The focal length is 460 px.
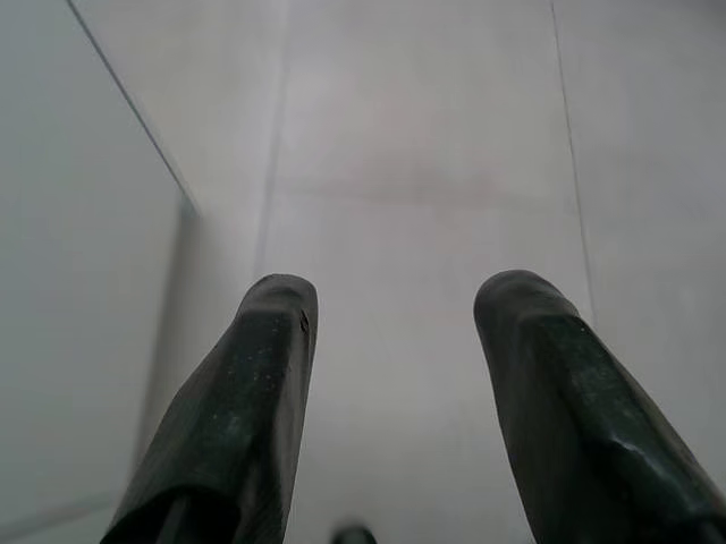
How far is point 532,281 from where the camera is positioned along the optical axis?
9.9 cm

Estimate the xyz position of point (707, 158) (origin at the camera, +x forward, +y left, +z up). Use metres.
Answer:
(0.880, -0.654, 0.220)

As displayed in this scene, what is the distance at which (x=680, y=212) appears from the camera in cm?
85.2

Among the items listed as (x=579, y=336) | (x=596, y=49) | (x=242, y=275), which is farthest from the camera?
(x=596, y=49)

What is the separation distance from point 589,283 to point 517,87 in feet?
1.31

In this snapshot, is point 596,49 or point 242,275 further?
point 596,49

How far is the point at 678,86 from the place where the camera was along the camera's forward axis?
0.92 metres

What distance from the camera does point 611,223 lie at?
0.83 metres

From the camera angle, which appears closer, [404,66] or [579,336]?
[579,336]

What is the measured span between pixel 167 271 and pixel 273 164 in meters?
0.27

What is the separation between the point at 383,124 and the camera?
0.85m

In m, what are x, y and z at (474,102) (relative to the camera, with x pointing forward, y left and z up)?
(0.873, -0.205, 0.323)

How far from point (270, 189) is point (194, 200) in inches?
4.96

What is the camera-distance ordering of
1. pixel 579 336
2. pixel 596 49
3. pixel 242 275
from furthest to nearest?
pixel 596 49 → pixel 242 275 → pixel 579 336

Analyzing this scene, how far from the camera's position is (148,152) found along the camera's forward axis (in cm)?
57.7

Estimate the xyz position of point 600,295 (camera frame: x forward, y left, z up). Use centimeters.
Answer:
(79.7, -40.6, -3.9)

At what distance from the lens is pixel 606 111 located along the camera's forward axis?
889mm

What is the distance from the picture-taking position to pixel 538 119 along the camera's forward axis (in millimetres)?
874

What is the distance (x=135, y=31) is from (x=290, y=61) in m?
0.30

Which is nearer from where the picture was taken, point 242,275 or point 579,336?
point 579,336

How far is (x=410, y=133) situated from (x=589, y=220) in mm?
361

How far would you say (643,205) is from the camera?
0.85 metres

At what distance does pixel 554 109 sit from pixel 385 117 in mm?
328
